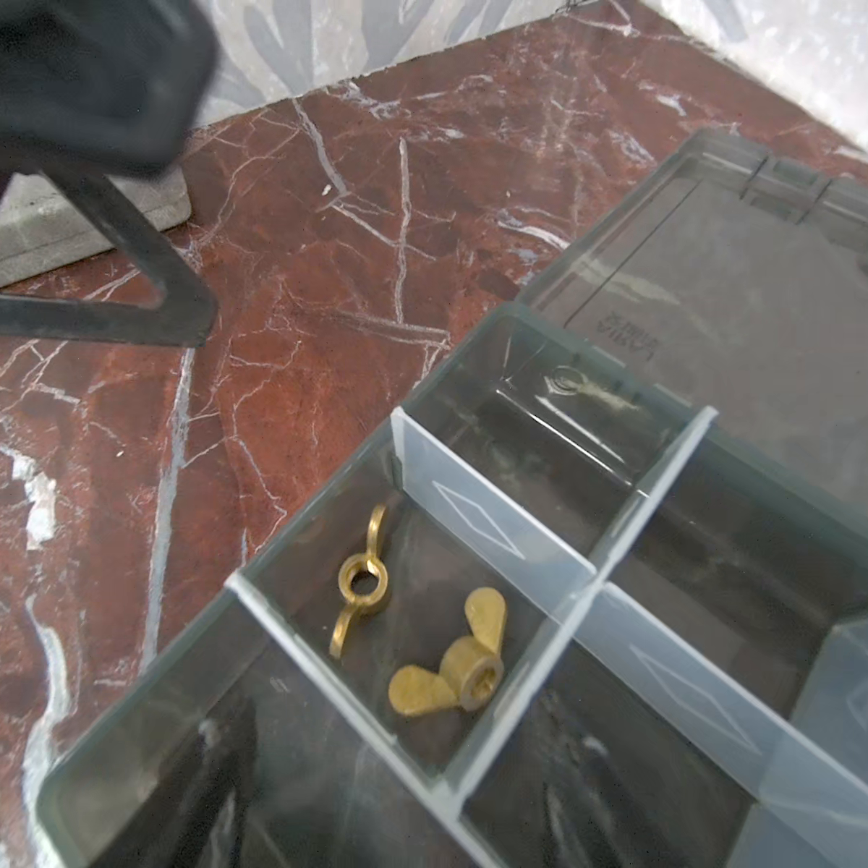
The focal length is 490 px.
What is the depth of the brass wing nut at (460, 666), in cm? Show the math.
Physical size ≈ 4.1 cm
Opposite edges: (414, 716), (506, 619)
Size in the image = √((506 - 414)² + (716 - 619)²) = 134 px
Depth = focal length × physical size / size in the image = 490 × 4.1 / 134 = 15.0 cm
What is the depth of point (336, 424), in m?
0.217
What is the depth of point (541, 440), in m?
0.204
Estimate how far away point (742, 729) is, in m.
0.121
